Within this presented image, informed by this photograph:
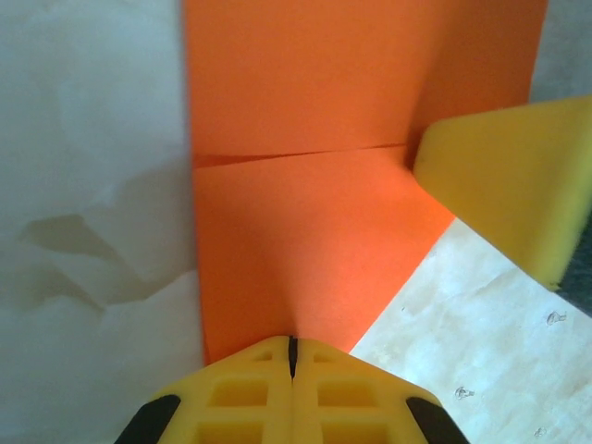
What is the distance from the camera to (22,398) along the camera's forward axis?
7.0cm

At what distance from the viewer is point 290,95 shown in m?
0.075

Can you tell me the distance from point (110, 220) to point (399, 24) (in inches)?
2.90

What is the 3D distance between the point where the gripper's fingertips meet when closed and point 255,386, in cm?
2.3

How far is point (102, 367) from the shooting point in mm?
75

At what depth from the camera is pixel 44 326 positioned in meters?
0.068

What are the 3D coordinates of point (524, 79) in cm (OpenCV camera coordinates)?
(6.6, -4.1, 10.2)

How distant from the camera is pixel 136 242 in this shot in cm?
7.1

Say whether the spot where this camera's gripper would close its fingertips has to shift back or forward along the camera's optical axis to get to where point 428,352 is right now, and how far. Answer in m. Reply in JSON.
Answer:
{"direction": "forward", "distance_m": 0.028}

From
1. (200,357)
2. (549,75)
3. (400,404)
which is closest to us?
(400,404)

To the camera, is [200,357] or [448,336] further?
[448,336]

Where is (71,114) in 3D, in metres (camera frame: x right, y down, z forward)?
(-0.036, -0.019, 0.060)

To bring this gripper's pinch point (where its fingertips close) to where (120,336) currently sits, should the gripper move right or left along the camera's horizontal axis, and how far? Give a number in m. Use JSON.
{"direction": "left", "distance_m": 0.036}

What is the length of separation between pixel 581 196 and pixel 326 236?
0.049 m

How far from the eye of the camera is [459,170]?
79 mm

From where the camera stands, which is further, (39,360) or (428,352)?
(428,352)

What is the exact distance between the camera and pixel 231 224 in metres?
0.078

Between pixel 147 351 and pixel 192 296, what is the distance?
0.016m

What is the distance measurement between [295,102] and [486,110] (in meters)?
0.058

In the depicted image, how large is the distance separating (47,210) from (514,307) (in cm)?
15.0

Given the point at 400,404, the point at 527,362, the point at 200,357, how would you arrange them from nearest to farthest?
the point at 400,404
the point at 200,357
the point at 527,362

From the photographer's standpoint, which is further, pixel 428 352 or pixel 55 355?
pixel 428 352

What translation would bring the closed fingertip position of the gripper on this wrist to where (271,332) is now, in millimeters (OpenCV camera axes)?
(-5, -8, -3)

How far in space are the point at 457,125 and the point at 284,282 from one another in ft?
0.173

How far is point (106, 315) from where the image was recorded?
2.86 inches

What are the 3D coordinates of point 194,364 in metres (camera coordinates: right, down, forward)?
(-0.022, 0.033, 0.085)

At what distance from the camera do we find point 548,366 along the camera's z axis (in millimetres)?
162
